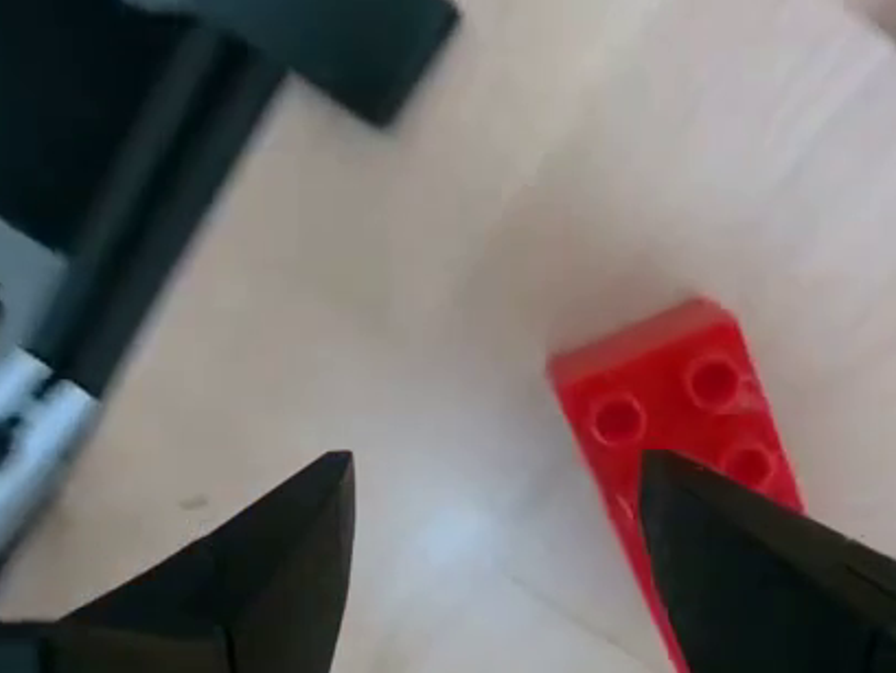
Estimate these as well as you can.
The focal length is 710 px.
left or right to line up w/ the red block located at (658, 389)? Right
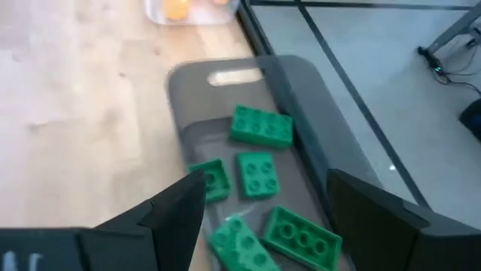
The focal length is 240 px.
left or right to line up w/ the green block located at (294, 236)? Right
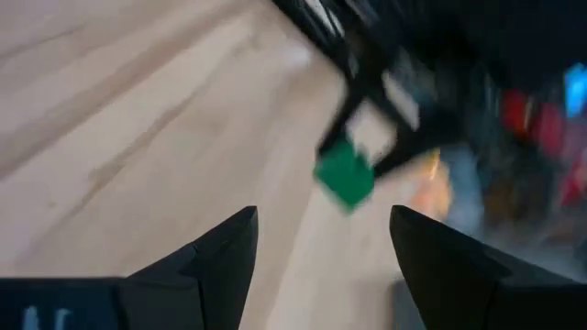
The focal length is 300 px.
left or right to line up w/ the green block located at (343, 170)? Right
